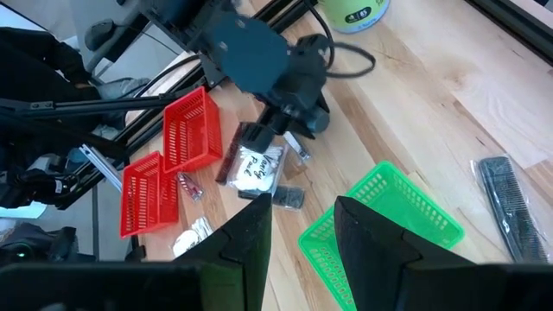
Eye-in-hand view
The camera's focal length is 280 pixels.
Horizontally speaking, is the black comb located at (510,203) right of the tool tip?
yes
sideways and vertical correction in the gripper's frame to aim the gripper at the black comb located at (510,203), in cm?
Right by 24.6 cm, down by 9.9 cm.
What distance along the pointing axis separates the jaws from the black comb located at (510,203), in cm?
About 17.3 cm.
